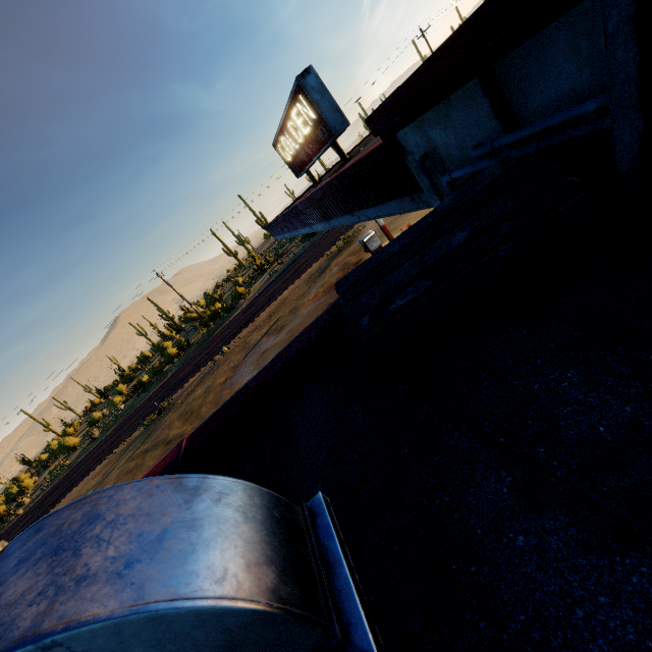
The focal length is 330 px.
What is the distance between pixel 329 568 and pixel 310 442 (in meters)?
0.65

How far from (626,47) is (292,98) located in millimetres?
9238

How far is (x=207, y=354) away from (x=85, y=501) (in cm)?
2835

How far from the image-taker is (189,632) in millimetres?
648

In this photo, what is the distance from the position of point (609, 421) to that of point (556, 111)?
176 cm

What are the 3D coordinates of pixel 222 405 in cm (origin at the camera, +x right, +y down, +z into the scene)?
(-73, 56, 230)

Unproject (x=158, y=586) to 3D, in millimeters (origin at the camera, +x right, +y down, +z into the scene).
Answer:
(-340, 528, 661)

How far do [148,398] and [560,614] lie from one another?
119ft

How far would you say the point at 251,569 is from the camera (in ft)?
2.49

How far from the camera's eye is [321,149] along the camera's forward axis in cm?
948

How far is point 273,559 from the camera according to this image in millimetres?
819

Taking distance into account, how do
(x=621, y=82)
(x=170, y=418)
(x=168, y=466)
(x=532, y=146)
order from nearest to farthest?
(x=621, y=82), (x=532, y=146), (x=168, y=466), (x=170, y=418)

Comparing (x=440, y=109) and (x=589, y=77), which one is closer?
(x=589, y=77)

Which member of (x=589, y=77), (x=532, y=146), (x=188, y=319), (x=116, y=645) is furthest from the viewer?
(x=188, y=319)

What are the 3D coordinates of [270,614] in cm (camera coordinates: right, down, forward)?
(-12, 61, 69)

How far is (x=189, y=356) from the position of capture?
33750 millimetres

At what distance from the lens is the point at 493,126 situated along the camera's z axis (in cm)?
211

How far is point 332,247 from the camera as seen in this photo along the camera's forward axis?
25188 mm

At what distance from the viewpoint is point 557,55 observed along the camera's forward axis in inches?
61.5

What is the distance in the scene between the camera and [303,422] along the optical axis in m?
1.74

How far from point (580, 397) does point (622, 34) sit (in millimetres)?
1206

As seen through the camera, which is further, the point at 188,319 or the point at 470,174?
the point at 188,319

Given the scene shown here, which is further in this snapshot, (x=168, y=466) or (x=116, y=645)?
(x=168, y=466)
